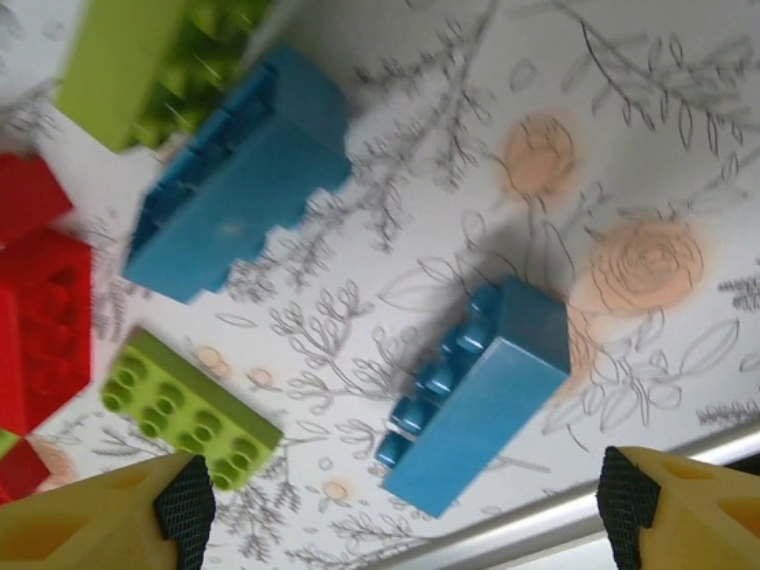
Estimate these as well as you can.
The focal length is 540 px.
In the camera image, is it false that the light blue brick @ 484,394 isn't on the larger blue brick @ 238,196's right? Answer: Yes
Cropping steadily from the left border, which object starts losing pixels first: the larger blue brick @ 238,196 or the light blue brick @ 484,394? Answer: The larger blue brick
